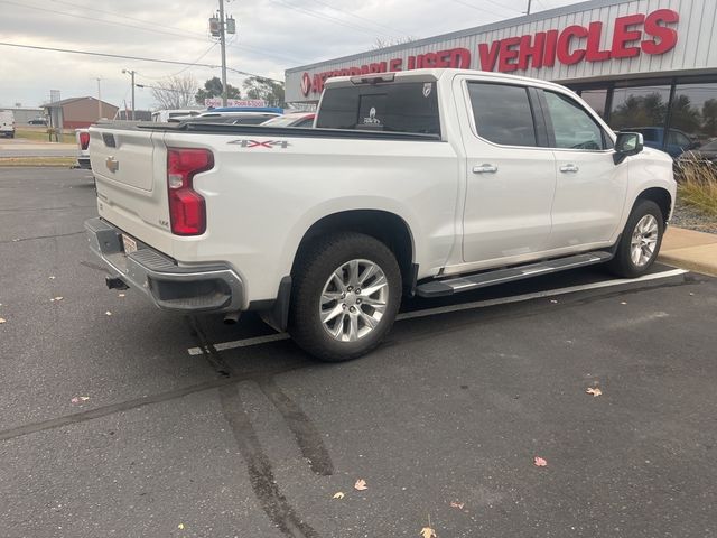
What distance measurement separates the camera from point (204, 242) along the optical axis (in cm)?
324

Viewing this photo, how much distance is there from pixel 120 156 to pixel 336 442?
2.35 meters

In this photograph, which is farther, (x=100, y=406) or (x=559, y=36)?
(x=559, y=36)

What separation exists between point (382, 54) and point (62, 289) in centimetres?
1776

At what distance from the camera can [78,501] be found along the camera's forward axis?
2.57m

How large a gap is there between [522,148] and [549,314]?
1544mm

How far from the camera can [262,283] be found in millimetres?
3512

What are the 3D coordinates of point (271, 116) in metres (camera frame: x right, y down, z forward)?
(-1.95, -3.43, 12.91)

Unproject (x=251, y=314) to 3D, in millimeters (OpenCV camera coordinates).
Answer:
(-943, 400, 5074)

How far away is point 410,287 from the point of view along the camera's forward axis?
4.38 m

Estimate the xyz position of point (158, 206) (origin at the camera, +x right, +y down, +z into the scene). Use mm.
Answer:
(-1180, -367, 3396)

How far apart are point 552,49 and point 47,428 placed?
14666 millimetres

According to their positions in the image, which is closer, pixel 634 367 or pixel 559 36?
pixel 634 367

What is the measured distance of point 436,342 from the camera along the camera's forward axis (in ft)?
14.8

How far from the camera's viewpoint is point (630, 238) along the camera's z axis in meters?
6.13

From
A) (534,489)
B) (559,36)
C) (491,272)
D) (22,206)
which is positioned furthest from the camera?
(559,36)

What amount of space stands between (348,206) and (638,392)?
2.24 metres

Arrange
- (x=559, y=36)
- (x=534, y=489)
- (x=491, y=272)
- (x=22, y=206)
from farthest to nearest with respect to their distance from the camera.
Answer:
(x=559, y=36) → (x=22, y=206) → (x=491, y=272) → (x=534, y=489)

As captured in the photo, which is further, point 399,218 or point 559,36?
point 559,36

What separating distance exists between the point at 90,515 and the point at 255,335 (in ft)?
7.17

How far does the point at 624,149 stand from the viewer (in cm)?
551

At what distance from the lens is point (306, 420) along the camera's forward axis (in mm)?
3305

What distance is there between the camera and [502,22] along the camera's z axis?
52.3 feet
